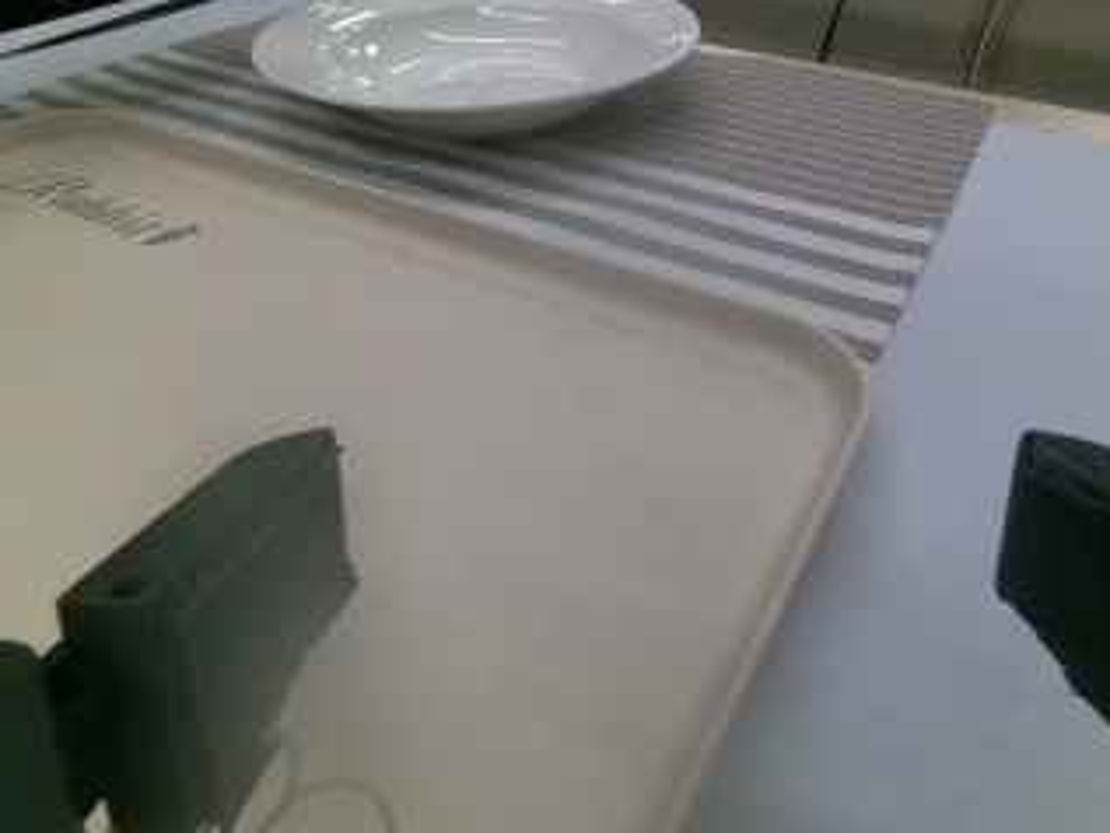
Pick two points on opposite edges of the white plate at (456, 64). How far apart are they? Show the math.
Physical size ~ 18.2 cm
Edges: (257, 64), (670, 64)
Size in the image = 670 - 257 = 413 px
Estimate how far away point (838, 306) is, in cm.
24.9
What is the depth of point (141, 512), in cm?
18.2
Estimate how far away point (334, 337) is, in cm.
23.2
